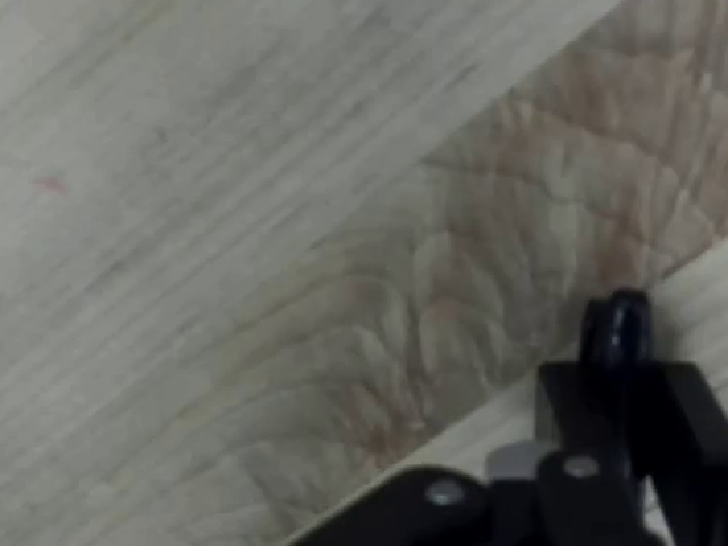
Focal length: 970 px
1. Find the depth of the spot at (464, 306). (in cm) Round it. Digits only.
17
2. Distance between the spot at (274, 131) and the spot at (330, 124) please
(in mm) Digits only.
9
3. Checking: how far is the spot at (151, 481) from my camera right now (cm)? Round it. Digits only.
19
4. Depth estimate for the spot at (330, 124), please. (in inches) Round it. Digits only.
6
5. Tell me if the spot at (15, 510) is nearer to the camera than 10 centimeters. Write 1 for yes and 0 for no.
0
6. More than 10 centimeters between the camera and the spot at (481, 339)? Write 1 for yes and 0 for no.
1
